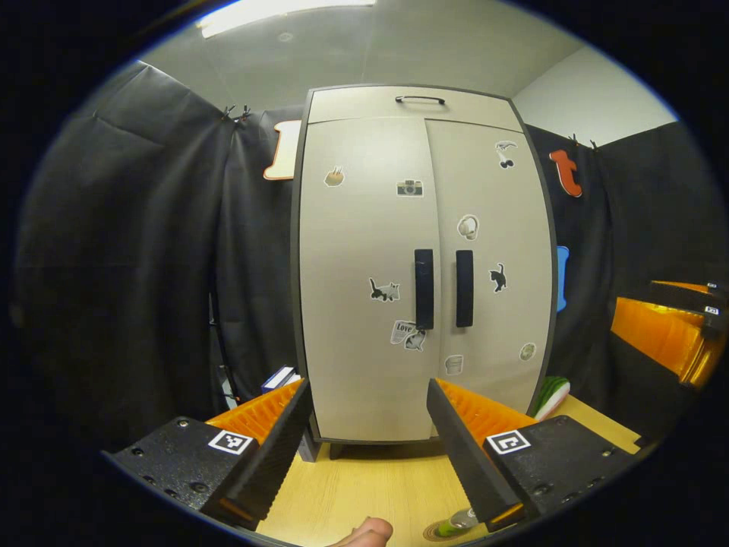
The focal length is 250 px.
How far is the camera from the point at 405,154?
0.39m

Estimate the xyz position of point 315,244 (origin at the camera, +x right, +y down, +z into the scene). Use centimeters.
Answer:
(-8.2, -5.6, 40.0)

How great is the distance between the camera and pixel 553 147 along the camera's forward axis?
66.3 centimetres

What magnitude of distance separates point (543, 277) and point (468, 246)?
17.4 cm

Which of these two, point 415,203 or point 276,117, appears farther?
point 276,117

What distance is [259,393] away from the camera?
0.77 m

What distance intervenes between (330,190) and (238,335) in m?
0.67

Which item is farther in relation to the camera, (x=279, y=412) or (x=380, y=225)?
(x=380, y=225)

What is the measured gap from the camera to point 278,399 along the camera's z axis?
0.375ft

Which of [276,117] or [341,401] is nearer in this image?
[341,401]

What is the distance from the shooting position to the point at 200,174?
2.007 feet

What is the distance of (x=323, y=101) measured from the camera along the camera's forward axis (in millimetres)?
421

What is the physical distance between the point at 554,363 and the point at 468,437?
0.98 m

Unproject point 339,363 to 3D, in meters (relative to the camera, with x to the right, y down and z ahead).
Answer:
(-0.046, 0.180, 0.400)

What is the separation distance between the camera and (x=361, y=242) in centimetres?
38.8

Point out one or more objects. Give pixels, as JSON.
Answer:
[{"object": "coaster", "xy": [434, 532]}]

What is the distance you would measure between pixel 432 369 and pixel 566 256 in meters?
0.70

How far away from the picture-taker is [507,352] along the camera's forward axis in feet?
1.19
